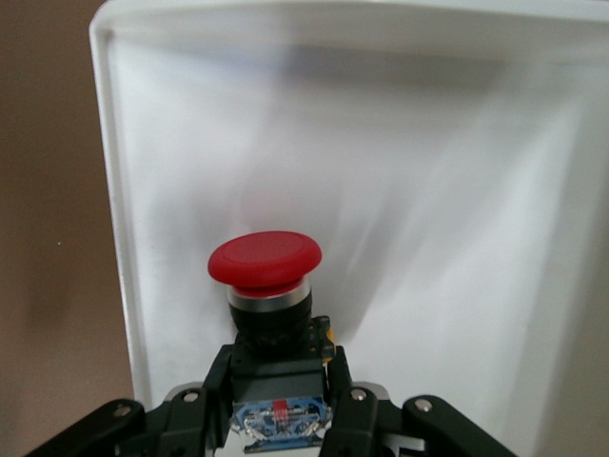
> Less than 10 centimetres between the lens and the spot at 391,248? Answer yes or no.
no
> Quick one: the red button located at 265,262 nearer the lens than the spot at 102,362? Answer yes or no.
yes
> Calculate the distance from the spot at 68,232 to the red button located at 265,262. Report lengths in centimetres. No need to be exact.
23 centimetres
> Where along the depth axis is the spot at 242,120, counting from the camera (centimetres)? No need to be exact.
17 centimetres
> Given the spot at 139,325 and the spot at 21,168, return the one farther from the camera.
the spot at 21,168
